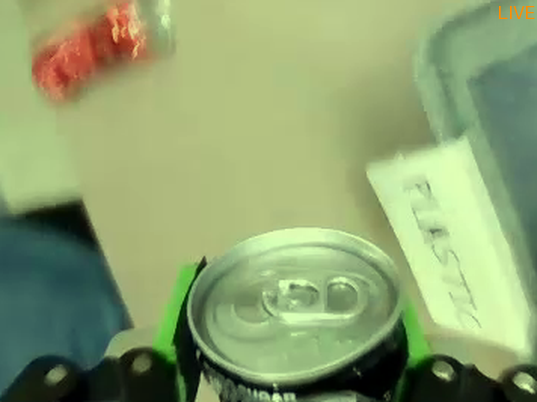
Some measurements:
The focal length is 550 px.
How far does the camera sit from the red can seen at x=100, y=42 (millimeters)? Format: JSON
{"estimate_mm": 415}
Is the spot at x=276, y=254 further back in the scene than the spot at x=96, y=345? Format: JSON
{"estimate": false}
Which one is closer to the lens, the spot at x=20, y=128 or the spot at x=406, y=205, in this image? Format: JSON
{"estimate": "spot at x=406, y=205"}
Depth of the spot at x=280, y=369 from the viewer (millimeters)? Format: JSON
{"estimate_mm": 118}
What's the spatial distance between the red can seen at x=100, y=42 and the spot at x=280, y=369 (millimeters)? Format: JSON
{"estimate_mm": 367}
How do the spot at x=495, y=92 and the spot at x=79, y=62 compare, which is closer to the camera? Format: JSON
{"estimate": "spot at x=495, y=92"}
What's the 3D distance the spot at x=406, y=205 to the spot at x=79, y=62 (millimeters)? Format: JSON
{"estimate_mm": 286}
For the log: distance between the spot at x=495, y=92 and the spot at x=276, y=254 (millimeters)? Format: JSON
{"estimate_mm": 277}
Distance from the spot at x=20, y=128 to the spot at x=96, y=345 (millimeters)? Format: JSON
{"estimate_mm": 1316}
